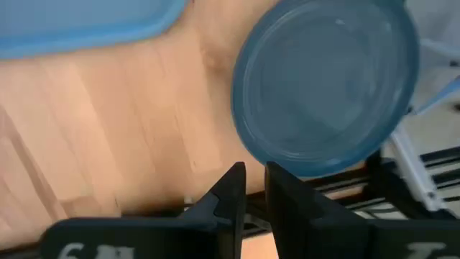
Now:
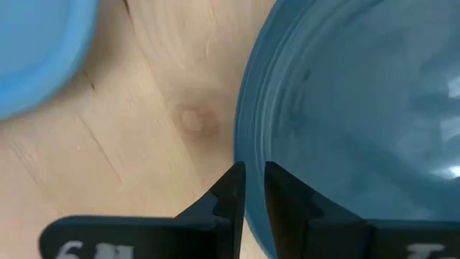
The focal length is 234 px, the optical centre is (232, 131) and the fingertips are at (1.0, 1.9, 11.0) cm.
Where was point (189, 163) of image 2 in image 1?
[205, 85]
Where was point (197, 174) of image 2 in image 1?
[208, 92]
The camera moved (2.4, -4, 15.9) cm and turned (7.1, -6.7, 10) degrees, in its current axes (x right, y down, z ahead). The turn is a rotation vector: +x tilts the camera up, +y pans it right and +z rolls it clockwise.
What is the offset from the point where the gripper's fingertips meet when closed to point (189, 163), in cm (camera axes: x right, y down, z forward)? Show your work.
Same point in image 1: (205, 85)
Lens distortion: small
Corrected for the turn = (205, 85) rotated by (-7.1, 6.7, -10) degrees = (228, 118)
Shift in y = 118 - 163 = -45 px
Pixels from centre = 118 - 131 = -13 px
Depth = (focal length · move down - pixels from centre · move ahead) / shift = (234 · (-4) - (-13) · 15.9) / (-45) = (-936 - (-206.7)) / (-45) = -729.3 / (-45) = 16.2 cm
Right of the camera = (x - centre x) · depth / focal length = (189 - 232) · 16.2 / 234 = -3.0 cm
Down from the camera = (y - centre y) · depth / focal length = (163 - 131) · 16.2 / 234 = 2.2 cm
From the fingertips = (right, down, depth) - fingertips = (-3.0, 2.2, 16.2) - (1.0, 1.9, 11.0) = (-4.0, 0.3, 5.2) cm
Between the fingers? no
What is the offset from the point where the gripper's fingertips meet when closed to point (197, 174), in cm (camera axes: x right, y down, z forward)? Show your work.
Same point in image 1: (208, 92)
Lens distortion: small
Corrected for the turn = (208, 92) rotated by (-7.1, 6.7, -10) degrees = (232, 124)
Shift in y = 124 - 174 = -50 px
Pixels from centre = 124 - 131 = -7 px
Depth = (focal length · move down - pixels from centre · move ahead) / shift = (234 · (-4) - (-7) · 15.9) / (-50) = (-936 - (-111.3)) / (-50) = -824.7 / (-50) = 16.5 cm
Right of the camera = (x - centre x) · depth / focal length = (197 - 232) · 16.5 / 234 = -2.5 cm
Down from the camera = (y - centre y) · depth / focal length = (174 - 131) · 16.5 / 234 = 3.0 cm
From the fingertips = (right, down, depth) - fingertips = (-2.5, 3.0, 16.5) - (1.0, 1.9, 11.0) = (-3.5, 1.1, 5.5) cm
Between the fingers? no
